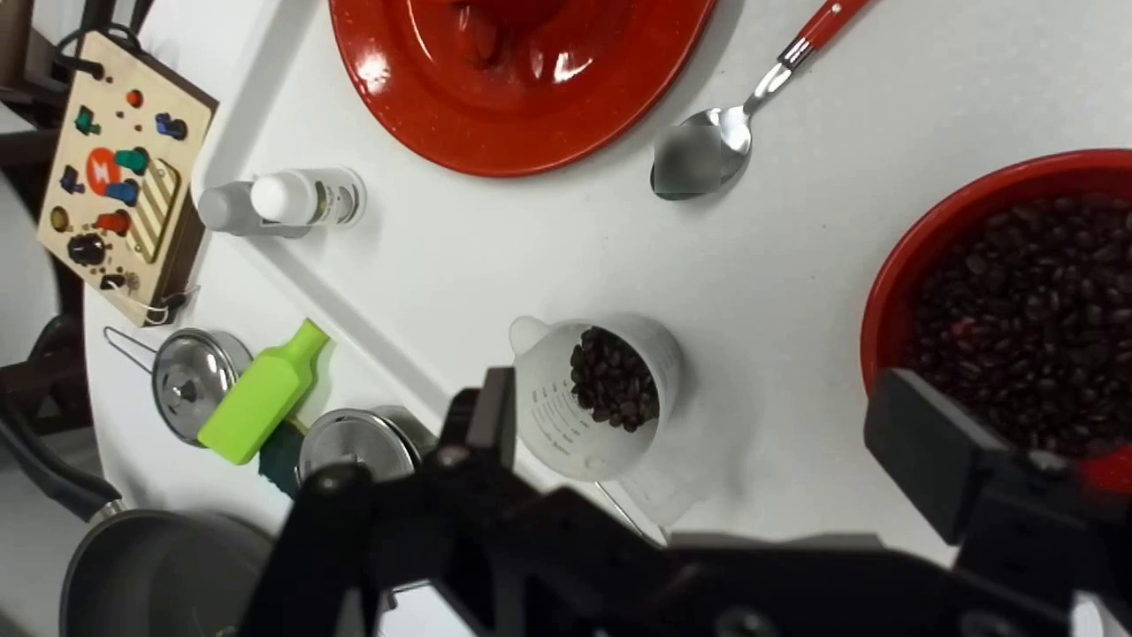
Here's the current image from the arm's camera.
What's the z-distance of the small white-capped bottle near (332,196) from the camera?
Around 43.9 cm.

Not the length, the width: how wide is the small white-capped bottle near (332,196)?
Looks like 3.7 cm.

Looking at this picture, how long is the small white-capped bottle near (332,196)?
7.8 cm end to end.

